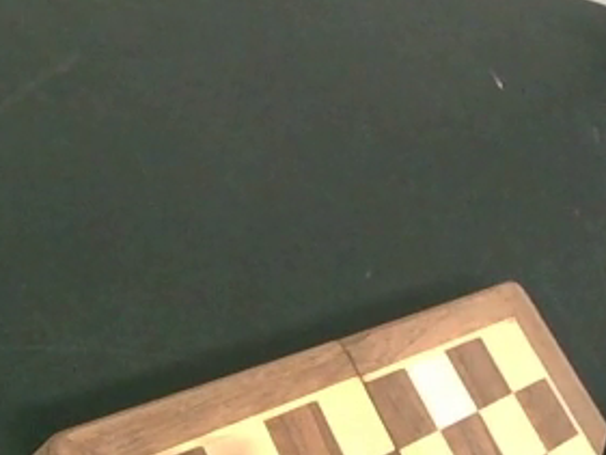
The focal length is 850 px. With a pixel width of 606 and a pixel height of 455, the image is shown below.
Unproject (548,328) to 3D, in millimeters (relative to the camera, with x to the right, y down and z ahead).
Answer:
(130, 53, 473)

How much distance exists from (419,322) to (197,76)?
0.18m

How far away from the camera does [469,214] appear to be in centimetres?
53.1

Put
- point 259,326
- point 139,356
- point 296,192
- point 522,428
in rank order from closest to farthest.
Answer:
point 139,356, point 259,326, point 522,428, point 296,192

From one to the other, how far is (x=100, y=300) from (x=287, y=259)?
0.11m

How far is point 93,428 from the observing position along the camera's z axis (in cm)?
29.7

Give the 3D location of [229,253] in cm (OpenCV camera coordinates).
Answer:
(-3.6, 1.2, 40.7)

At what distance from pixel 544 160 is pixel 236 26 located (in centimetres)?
25.1

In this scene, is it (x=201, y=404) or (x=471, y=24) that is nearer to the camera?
(x=201, y=404)

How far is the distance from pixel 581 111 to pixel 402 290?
12.23 inches

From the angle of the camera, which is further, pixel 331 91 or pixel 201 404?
pixel 331 91

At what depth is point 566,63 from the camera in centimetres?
72.4

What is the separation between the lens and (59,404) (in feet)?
1.05

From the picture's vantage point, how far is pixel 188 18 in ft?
1.58

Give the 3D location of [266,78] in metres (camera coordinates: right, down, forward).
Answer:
(-0.022, -0.087, 0.491)

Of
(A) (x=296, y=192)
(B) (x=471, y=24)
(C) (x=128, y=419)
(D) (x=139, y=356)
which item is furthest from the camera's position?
(B) (x=471, y=24)

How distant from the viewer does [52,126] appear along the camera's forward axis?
1.264 feet

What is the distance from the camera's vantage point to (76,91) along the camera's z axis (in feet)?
1.33

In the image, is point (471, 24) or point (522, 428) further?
point (471, 24)

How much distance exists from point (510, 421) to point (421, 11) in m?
0.34

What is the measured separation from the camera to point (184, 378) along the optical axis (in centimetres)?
35.7

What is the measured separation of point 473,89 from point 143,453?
1.323 ft

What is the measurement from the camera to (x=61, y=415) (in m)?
0.32
